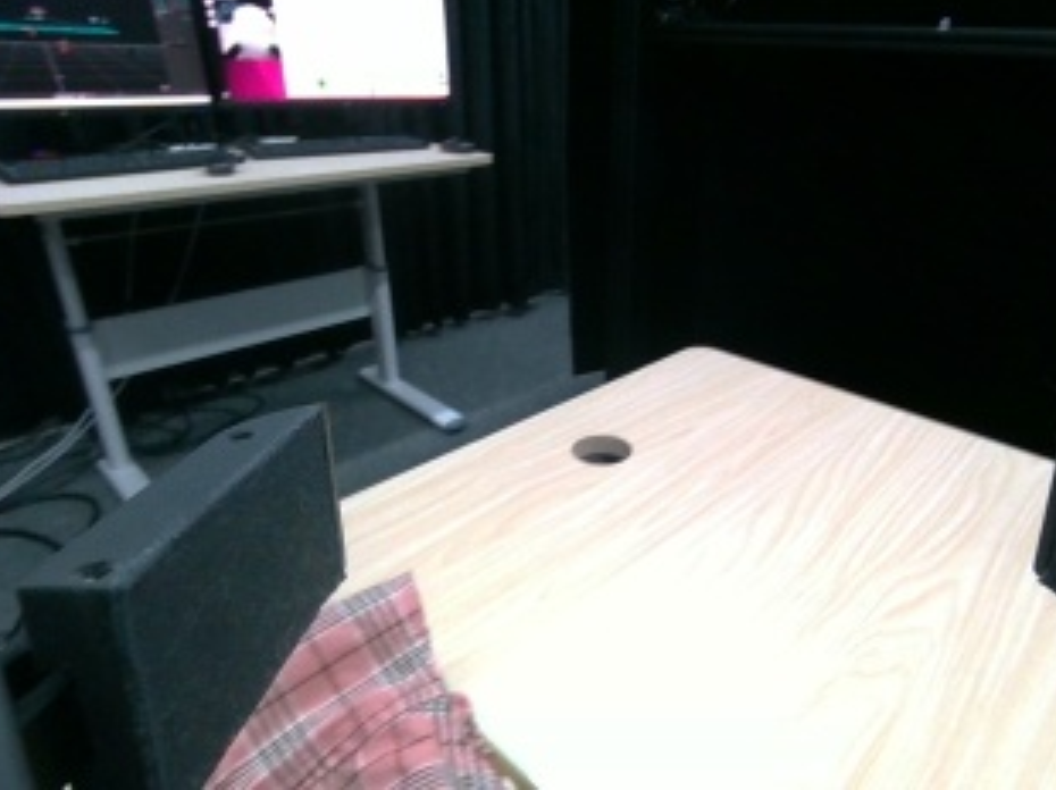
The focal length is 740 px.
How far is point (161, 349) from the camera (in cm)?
187.5
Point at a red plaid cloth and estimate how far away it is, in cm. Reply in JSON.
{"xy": [359, 723], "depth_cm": 25.5}
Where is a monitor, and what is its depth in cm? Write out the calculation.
Pixel: (318, 35)
Edge pixels: (206, 39), (447, 39)
Span in pixels = 447 - 206 = 241 px
Real span: about 61.7 cm
Distance = focal length * real span / span in pixels = 740 * 61.7 / 241 = 189.5 cm
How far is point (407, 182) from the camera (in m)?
2.493
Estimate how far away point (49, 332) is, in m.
1.952
